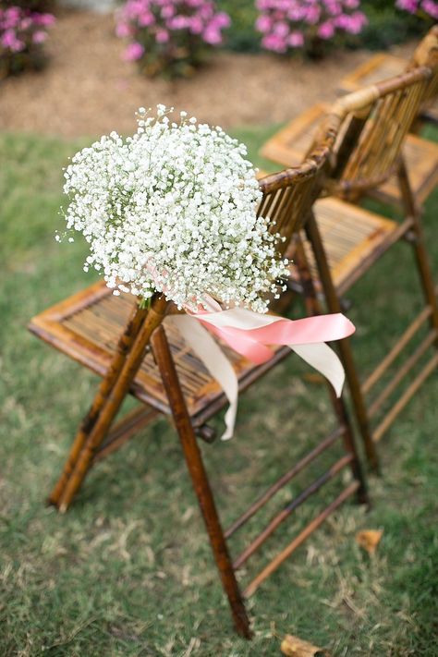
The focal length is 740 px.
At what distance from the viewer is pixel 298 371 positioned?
3.00 m

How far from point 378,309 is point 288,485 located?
1.04 meters

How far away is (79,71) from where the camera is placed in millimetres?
5133

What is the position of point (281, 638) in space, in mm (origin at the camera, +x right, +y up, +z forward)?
(177, -880, 2084)

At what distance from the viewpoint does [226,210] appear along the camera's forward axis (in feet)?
4.58

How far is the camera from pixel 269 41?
505 centimetres

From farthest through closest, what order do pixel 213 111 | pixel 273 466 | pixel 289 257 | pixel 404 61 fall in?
pixel 213 111 → pixel 404 61 → pixel 273 466 → pixel 289 257

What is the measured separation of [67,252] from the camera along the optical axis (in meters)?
3.59

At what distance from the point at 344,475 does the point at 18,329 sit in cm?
150

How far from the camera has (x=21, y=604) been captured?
2.14 meters

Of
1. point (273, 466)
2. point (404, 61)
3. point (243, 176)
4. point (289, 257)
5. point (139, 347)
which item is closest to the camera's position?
point (243, 176)

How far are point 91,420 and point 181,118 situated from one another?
0.96 meters

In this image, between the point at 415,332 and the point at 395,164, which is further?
the point at 415,332

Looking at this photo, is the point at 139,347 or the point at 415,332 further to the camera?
the point at 415,332

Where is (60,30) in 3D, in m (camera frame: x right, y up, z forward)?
(-1.19, 2.23, 5.50)

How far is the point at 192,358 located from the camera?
7.11 ft

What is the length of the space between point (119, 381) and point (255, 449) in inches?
35.2

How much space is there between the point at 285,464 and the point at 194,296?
4.03ft

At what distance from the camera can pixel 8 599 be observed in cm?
215

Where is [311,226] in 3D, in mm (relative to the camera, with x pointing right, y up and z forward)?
(253, 277, 2000)

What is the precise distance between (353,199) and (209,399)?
118cm

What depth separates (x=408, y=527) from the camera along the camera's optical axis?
7.83 feet

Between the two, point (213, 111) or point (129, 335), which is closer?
point (129, 335)
